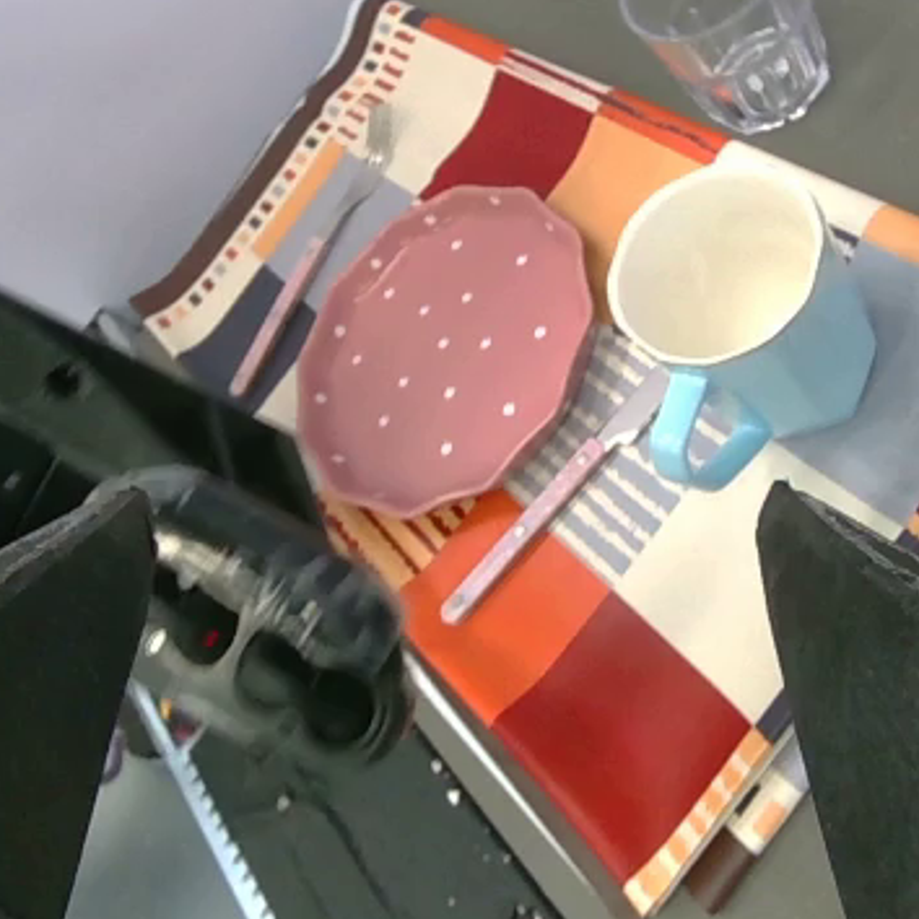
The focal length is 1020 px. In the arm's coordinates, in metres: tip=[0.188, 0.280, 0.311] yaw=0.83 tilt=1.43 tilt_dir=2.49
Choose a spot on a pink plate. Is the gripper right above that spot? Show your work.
Pink plate: at (445, 351)
Spot straight below the gripper: (901, 779)
Error right in the image: about -0.194 m
Error up in the image: about 0.240 m
Image right, in the arm's axes = (cos(yaw), sin(yaw)) = (cos(0.83), sin(0.83)) = (0.675, 0.738)
Image up, in the arm's axes = (-sin(yaw), cos(yaw)) = (-0.738, 0.675)
Move = error right * image right + error up * image up = -0.194 * (0.675, 0.738) + 0.240 * (-0.738, 0.675) = (-0.308, 0.019) m
Goal = tip + move = (0.188, 0.280) + (-0.308, 0.019) = (-0.120, 0.299) m
Length of the move = sqrt((-0.308)^2 + 0.019^2) = 0.309 m
Lined up (within 0.02 m)? 0.309 >= 0.02, so no
